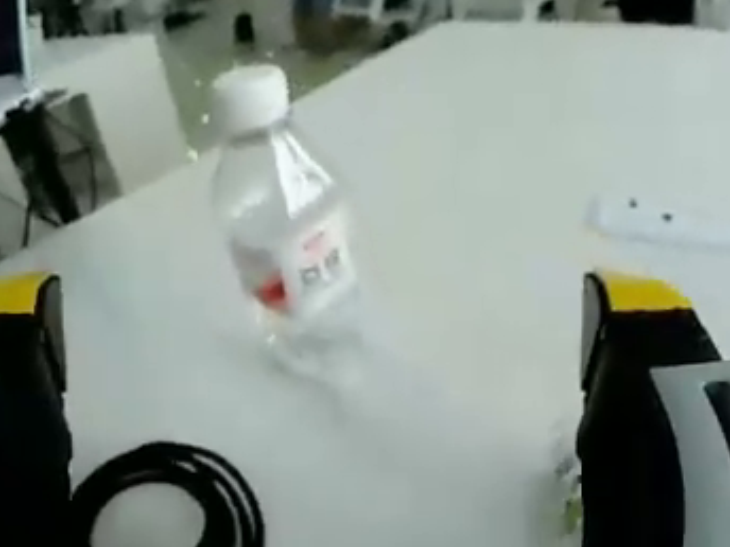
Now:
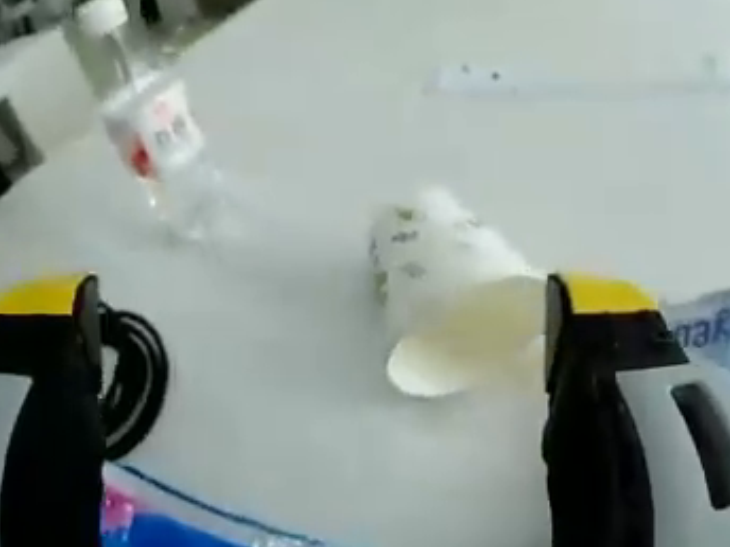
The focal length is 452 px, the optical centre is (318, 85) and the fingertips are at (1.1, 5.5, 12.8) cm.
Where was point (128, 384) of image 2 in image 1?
out of view
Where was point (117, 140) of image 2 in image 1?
[242, 259]
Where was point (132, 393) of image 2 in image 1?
out of view
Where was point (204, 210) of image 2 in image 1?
[328, 349]
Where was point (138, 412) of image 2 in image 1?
out of view
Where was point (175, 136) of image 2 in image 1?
[325, 273]
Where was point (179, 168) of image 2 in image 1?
[320, 310]
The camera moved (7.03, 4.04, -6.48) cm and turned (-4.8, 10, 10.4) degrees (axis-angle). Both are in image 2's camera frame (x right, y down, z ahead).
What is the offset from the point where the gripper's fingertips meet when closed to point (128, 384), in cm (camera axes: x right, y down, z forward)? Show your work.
In image 1: out of view, so can't triangulate
Estimated depth ≈ 18.2 cm
Right of the camera ≈ -9.9 cm
Down from the camera ≈ 15.7 cm
Offset = (right, down, depth) - fingertips = (-9.9, 15.7, 18.2) - (1.1, 5.5, 12.8) = (-11.0, 10.2, 5.4) cm
Would closing now pinch that exact spot? no
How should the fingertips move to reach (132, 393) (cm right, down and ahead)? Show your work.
In image 1: out of view, so can't triangulate
Estimated depth ≈ 17.7 cm
Right of the camera ≈ -9.5 cm
Down from the camera ≈ 15.8 cm
Offset = (right, down, depth) - fingertips = (-9.5, 15.8, 17.7) - (1.1, 5.5, 12.8) = (-10.6, 10.3, 4.9) cm
Would closing now pinch that exact spot? no
